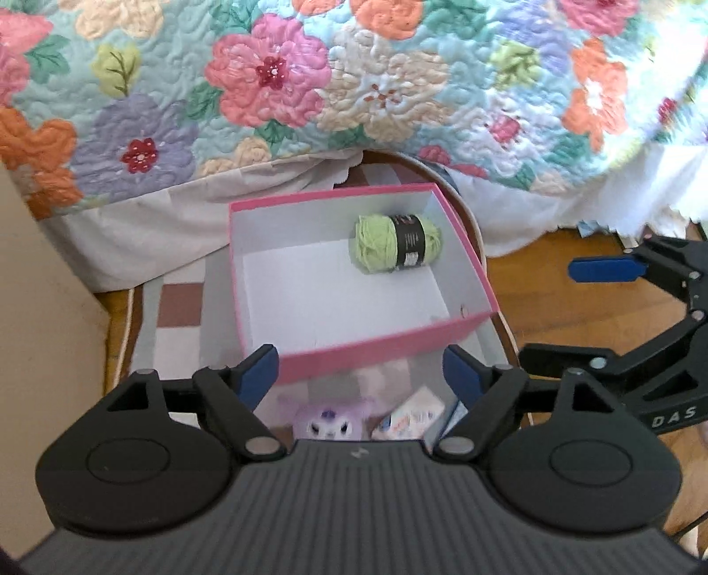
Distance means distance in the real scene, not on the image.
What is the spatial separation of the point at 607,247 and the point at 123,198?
96.6 cm

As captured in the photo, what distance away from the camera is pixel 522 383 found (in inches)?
3.21

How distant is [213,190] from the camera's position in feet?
1.307

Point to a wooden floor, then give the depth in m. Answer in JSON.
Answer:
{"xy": [553, 274], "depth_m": 0.557}

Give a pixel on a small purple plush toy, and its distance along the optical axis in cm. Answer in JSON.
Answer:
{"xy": [330, 418], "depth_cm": 32.4}

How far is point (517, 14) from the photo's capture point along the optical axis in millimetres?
221

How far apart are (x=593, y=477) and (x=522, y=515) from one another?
18mm

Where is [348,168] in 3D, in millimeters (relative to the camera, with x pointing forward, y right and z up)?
(471, -12, 153)

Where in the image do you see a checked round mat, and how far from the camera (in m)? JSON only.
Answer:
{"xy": [177, 305], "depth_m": 0.396}

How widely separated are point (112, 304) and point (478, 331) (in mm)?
535

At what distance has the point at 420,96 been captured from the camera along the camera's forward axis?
31.7cm

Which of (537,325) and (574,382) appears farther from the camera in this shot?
(537,325)

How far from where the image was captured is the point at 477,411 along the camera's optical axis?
7.1cm

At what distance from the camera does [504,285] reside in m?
0.519

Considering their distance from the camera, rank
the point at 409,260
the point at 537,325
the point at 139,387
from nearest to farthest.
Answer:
the point at 139,387, the point at 409,260, the point at 537,325

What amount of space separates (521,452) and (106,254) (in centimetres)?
46.5

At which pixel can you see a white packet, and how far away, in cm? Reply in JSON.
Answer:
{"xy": [409, 416], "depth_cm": 35.3}

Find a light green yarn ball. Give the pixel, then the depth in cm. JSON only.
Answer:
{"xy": [397, 242], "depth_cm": 42.7}

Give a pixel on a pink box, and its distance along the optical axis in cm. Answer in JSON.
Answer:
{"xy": [376, 345], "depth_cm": 31.9}

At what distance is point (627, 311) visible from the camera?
546 millimetres

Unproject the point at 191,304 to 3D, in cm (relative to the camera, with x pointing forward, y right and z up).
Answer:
(40.1, -22.1, -4.3)

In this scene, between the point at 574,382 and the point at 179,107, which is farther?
the point at 179,107

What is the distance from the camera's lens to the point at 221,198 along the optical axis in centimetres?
41.4
